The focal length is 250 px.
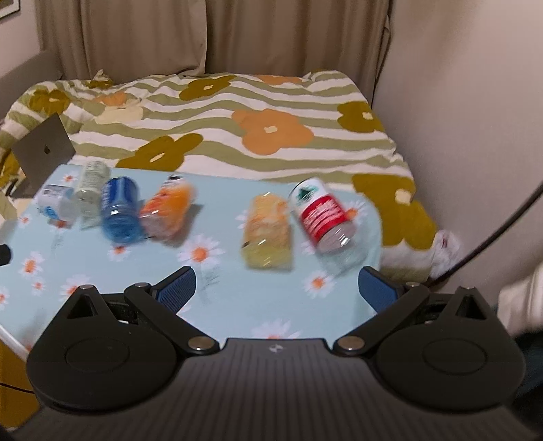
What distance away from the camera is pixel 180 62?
1131 millimetres

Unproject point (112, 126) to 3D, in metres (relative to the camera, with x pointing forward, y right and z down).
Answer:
(0.845, -0.656, -0.378)

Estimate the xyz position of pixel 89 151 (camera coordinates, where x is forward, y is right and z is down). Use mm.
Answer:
(783, -717, -262)

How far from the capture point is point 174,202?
32.4 centimetres

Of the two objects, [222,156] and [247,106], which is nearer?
[222,156]

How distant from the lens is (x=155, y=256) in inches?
12.74

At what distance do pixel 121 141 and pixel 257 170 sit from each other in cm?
56.1

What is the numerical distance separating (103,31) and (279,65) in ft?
3.791

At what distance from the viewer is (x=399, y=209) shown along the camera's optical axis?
48.4cm

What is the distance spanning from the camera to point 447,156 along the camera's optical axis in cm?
64.8

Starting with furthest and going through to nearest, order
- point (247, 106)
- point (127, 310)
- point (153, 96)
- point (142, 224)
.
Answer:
point (153, 96)
point (247, 106)
point (142, 224)
point (127, 310)

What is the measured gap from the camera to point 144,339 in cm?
5.5

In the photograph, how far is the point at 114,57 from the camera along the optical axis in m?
1.130

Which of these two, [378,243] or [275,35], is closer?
[378,243]

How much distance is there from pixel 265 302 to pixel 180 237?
0.495ft

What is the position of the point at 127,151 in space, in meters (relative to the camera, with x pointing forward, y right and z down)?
(0.784, -0.517, -0.244)

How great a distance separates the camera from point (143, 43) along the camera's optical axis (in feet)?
3.431

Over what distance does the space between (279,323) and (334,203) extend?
16.3 cm

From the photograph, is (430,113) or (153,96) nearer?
(430,113)

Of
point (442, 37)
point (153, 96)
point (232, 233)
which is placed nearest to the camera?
point (232, 233)

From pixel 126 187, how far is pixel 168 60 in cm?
120.2

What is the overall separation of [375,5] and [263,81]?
71.7cm

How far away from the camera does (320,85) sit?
1074mm
